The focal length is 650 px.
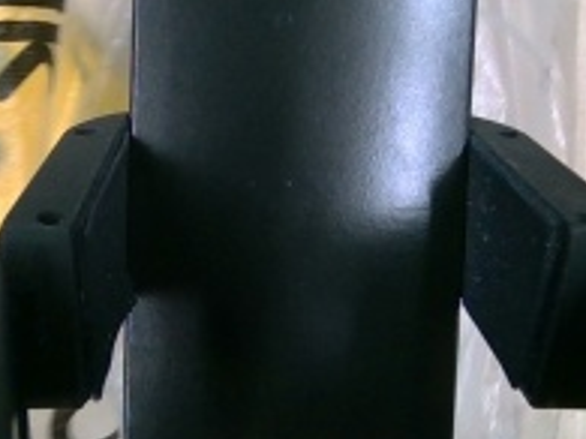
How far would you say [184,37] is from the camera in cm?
9.3

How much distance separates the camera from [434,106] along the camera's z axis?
95mm

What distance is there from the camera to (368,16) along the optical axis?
9.1 centimetres

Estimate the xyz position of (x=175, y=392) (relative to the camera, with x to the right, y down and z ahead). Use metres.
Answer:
(-0.018, 0.026, 0.100)

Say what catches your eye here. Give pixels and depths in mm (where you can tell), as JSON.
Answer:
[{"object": "bag", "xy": [13, 31]}, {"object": "bar", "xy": [299, 106], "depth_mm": 92}]

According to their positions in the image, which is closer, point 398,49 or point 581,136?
point 398,49

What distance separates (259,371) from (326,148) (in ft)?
0.111

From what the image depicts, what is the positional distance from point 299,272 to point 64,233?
0.036m

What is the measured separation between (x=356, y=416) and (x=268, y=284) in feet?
0.076

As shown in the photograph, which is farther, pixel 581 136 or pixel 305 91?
pixel 581 136

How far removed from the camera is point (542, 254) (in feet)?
0.261

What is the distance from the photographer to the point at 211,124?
0.307ft

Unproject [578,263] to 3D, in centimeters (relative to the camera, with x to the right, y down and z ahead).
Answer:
(3.2, 0.5, 7.7)

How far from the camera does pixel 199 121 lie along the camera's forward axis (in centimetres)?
9.4

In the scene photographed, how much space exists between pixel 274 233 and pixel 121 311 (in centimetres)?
2.5

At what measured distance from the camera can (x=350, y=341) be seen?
96mm

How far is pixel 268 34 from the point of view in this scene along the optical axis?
9.1cm
